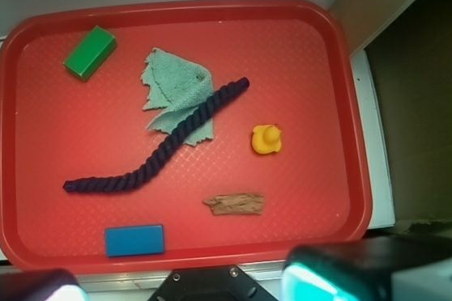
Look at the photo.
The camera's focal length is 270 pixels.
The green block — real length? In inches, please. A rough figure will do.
2
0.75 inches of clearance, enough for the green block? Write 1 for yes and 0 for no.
0
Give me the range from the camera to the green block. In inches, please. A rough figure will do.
11
